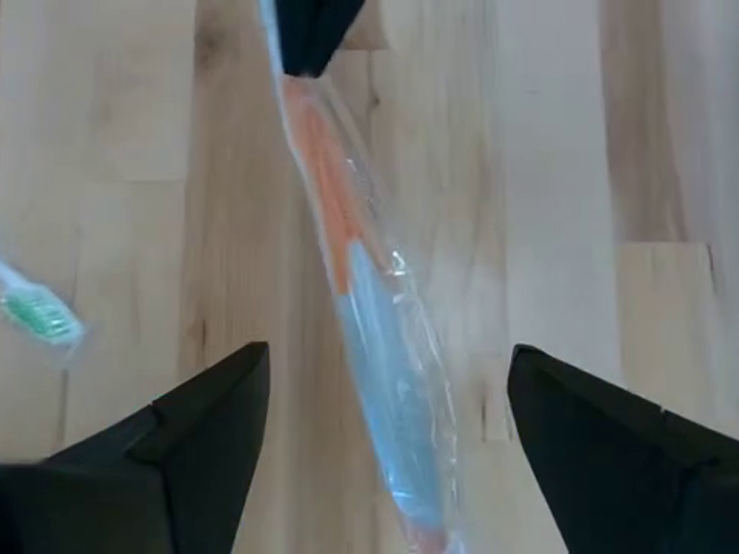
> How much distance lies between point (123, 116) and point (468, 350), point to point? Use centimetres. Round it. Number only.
17
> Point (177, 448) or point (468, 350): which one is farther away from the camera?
point (468, 350)
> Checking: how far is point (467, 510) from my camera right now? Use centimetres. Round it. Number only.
19
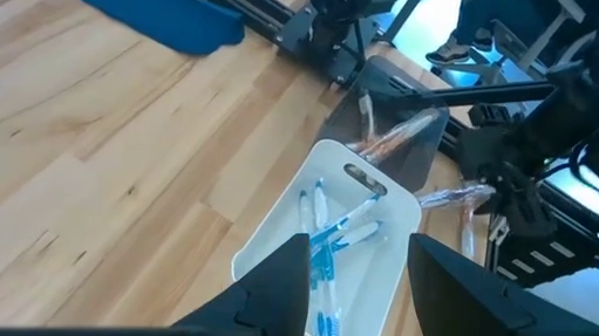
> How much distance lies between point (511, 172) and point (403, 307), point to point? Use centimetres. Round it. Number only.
20
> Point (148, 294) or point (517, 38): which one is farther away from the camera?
point (517, 38)
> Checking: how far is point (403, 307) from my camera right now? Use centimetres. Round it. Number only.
43
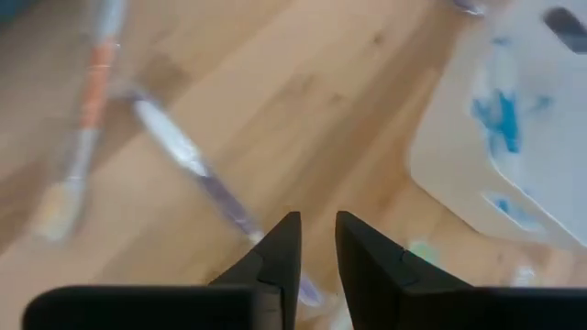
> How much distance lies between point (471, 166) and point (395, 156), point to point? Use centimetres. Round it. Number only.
7
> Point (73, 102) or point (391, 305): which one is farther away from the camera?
point (73, 102)
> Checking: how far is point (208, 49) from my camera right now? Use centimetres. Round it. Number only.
21
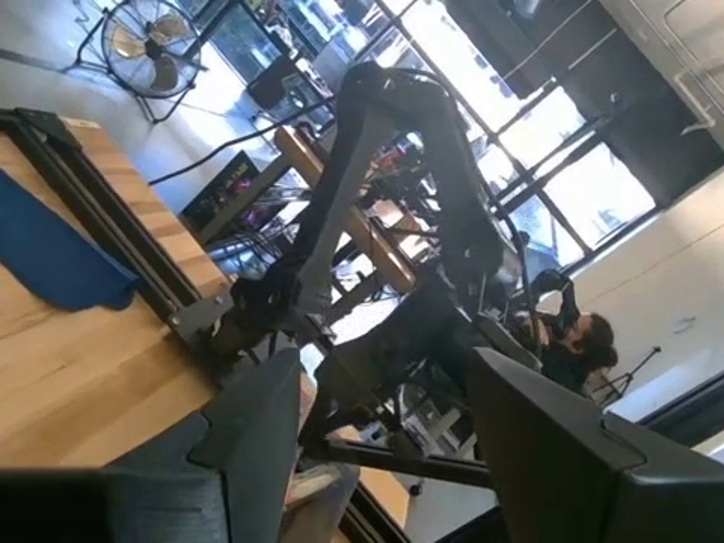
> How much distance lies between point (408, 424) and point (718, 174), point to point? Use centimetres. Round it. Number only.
440
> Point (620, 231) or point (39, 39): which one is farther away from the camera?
point (620, 231)
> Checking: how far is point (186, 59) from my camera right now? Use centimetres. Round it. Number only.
302
